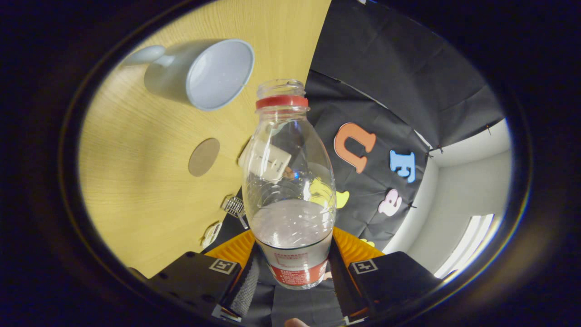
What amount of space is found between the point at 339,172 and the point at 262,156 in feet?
2.89

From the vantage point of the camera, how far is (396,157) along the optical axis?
104.1cm

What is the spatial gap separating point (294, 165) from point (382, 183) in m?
1.14

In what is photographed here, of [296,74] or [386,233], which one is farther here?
[386,233]

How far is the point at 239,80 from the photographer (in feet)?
0.36

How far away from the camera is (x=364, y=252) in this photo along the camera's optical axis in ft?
0.27

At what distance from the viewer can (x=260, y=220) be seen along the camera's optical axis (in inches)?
3.51

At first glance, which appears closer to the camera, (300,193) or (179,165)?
(300,193)

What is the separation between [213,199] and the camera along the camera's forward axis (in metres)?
0.49

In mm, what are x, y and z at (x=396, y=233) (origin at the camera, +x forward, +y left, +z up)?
(1125, -1051, -763)

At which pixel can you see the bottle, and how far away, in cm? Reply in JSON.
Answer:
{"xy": [288, 191], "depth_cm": 8.4}

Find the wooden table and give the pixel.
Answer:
(136,182)

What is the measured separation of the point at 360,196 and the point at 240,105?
94.6 cm

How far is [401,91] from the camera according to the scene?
2.319ft

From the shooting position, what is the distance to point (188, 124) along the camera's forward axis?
202 millimetres

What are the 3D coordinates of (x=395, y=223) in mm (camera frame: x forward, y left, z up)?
(1055, -927, -572)

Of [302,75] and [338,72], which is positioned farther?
[338,72]

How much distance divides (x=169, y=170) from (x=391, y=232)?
1.56 metres

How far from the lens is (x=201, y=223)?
1.541ft
